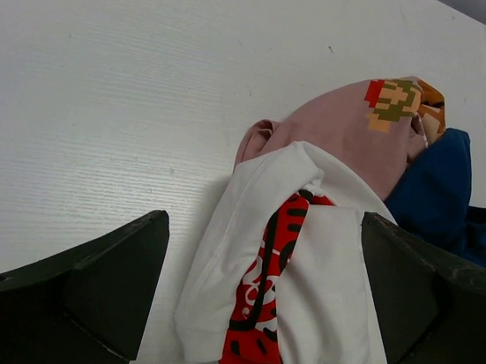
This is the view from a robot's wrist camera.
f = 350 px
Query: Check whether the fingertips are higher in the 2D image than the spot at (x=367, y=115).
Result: No.
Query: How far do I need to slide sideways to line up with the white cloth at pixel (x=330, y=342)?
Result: 4.5 centimetres to the right or so.
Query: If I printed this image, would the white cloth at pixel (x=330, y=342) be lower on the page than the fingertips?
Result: Yes.
